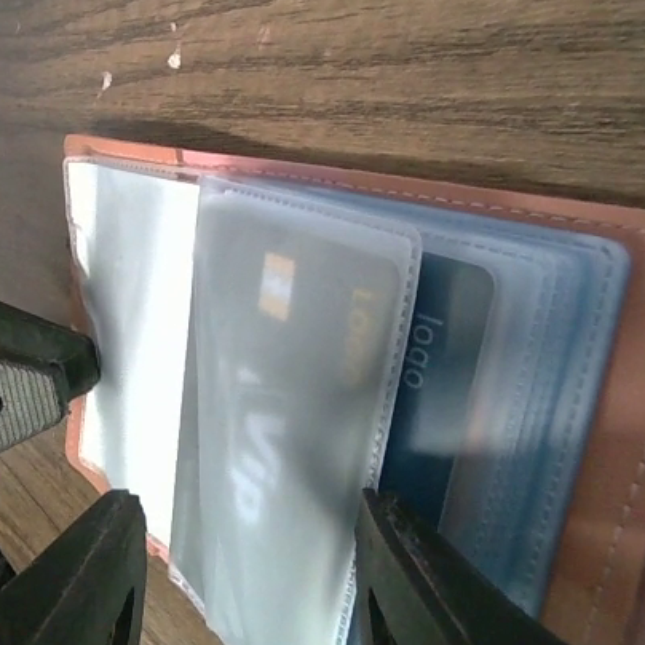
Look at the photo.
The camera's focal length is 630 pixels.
If a tape measure were stretched from the grey card seen at x=292, y=399 to the blue card seen at x=444, y=383, which way would it unroll in the image, left or right?
A) right
B) left
A) right
Which direction, right or left, would the blue card seen at x=444, y=383 need to go to end up on the other side of the grey card seen at x=292, y=399 as seen by the camera?
A) right
B) left
B) left
